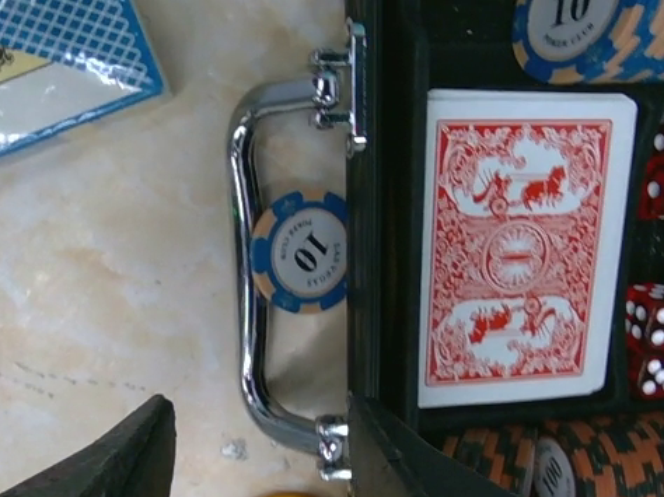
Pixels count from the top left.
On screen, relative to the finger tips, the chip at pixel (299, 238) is higher.
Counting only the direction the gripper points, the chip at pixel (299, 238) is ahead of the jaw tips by 6.2 cm.
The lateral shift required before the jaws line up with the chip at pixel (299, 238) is 1.0 cm right.
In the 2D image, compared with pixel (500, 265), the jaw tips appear lower.
